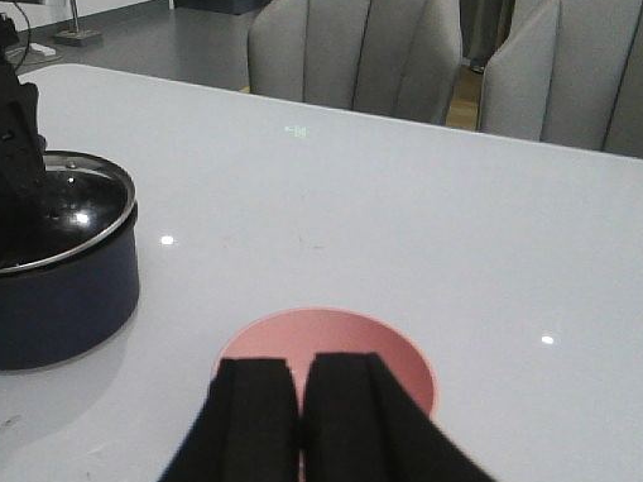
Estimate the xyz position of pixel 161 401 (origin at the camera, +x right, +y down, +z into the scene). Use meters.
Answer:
(-0.111, 0.111, 0.427)

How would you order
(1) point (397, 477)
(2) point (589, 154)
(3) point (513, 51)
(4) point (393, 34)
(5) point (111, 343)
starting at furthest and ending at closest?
(4) point (393, 34), (3) point (513, 51), (2) point (589, 154), (5) point (111, 343), (1) point (397, 477)

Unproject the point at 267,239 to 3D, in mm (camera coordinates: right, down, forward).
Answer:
(-54, -1, 620)

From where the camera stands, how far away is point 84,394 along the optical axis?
429 millimetres

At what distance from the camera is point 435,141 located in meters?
0.86

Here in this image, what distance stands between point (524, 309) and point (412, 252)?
0.12m

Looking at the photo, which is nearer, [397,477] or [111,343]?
[397,477]

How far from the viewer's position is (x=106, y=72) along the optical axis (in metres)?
1.08

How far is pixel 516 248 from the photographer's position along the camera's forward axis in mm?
628

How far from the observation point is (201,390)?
0.44 metres

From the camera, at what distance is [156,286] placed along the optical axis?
54.2 cm

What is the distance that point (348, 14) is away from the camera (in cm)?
139.4

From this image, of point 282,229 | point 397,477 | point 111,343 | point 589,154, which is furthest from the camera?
point 589,154

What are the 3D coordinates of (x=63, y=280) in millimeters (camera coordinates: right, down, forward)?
(-174, 26, 412)

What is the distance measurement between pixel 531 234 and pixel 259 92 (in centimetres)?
91.2

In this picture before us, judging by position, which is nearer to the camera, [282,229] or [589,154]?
[282,229]

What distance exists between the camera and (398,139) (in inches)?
33.93

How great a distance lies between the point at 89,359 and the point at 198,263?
0.15 meters

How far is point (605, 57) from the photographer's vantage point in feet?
3.96

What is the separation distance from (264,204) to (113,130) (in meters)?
0.30

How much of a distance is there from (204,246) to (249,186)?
13.9 centimetres

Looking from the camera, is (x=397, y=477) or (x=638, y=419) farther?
(x=638, y=419)

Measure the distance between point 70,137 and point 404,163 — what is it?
17.67 inches
